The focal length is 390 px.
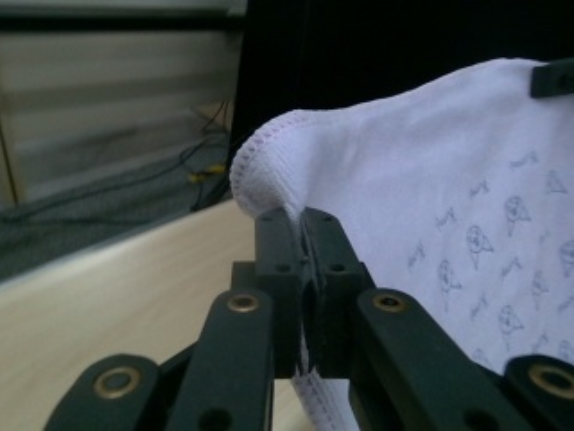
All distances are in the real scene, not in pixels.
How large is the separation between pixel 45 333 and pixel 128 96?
1346 mm

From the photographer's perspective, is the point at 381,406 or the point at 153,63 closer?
the point at 381,406

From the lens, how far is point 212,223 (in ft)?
1.660

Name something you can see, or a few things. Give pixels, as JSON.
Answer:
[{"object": "stitched hem", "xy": [293, 205]}]

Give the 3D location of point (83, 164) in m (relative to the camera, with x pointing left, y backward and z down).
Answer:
(0.893, -1.637, -0.224)

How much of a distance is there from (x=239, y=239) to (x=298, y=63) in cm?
100.5

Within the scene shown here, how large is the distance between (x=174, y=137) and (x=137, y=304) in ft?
5.755

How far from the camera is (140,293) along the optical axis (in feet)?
1.283

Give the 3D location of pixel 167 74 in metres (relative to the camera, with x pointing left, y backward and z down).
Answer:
(0.493, -1.567, -0.580)

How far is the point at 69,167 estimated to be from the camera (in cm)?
159.5

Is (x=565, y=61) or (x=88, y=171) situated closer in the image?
(x=565, y=61)

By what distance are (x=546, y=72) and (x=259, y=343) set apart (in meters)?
0.335

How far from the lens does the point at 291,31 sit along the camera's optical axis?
1277 millimetres

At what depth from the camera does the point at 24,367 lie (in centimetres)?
30.4

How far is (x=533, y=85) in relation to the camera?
303 millimetres

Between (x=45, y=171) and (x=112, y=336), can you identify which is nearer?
(x=112, y=336)

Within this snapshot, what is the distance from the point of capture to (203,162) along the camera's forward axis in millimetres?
1905

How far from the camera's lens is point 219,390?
1.99 inches
